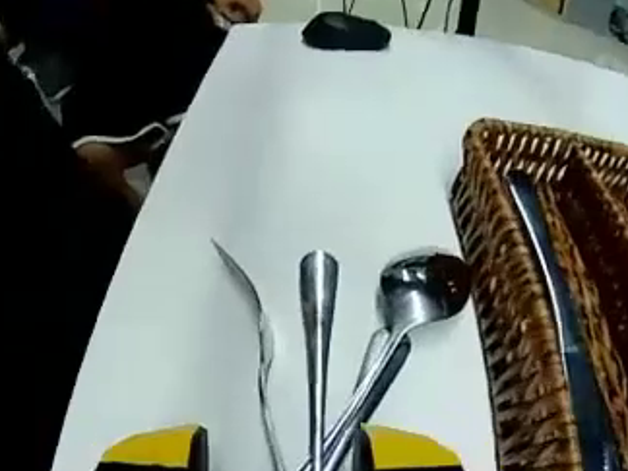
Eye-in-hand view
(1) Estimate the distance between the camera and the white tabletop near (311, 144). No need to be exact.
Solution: 29cm
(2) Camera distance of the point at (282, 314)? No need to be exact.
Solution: 19cm
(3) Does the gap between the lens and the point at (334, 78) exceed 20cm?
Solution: Yes
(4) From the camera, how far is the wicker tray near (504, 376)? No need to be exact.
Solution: 16cm
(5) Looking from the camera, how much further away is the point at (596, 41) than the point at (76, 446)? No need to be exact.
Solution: 321cm
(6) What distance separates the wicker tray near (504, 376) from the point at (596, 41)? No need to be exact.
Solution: 494cm
